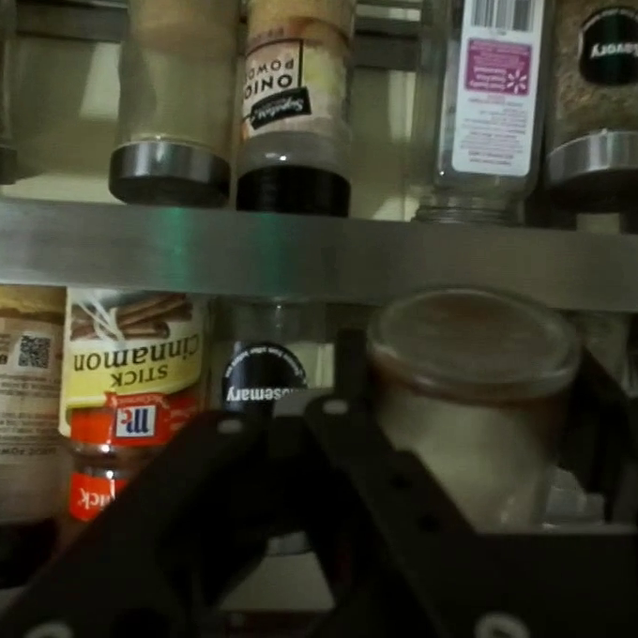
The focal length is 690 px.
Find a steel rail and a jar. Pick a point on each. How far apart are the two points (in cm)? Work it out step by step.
Steel rail: at (227, 250), depth ~ 19.5 cm
Jar: at (471, 460), depth ~ 14.2 cm
Difference in the image plane ~ 7.5 cm
Depth difference = 19.5 - 14.2 = 5.3 cm
Straight-line distance = sqrt(difference in the image plane**2 + depth difference**2) = sqrt(7.5**2 + 5.3**2) = 9.2 cm
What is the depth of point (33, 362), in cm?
21.9
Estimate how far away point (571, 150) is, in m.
0.238
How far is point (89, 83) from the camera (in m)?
0.287
